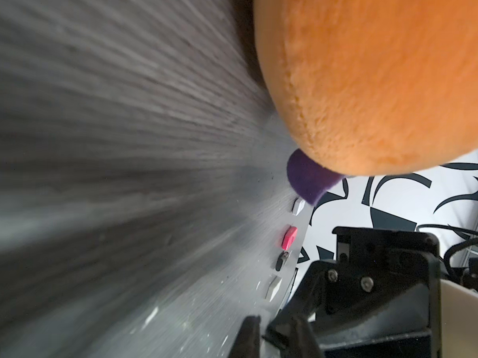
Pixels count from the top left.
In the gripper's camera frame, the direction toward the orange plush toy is up.
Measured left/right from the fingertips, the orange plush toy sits 3.0 centimeters to the right.
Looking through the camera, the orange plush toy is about 5.7 centimeters away.
